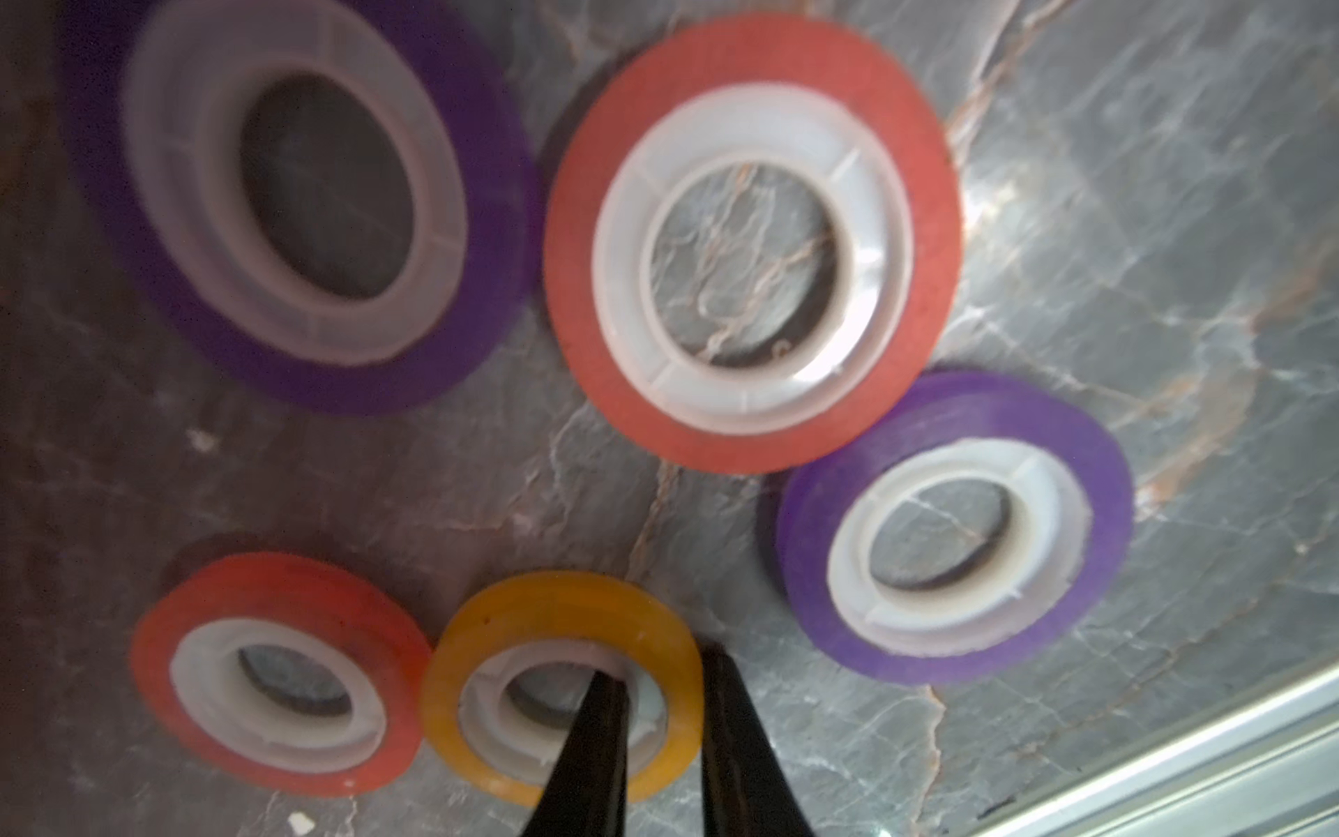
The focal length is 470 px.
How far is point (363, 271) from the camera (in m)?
0.067
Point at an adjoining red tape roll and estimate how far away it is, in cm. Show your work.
Pixel: (281, 600)
Edge pixels: (138, 624), (417, 715)
Span in the image = sqrt((417 - 138)^2 + (715 - 624)^2) = 293 px
True span: about 5.4 cm
Depth = focal length * true span / span in the image = 470 * 5.4 / 293 = 8.7 cm
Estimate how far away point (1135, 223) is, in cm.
6.4
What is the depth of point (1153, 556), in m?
0.084
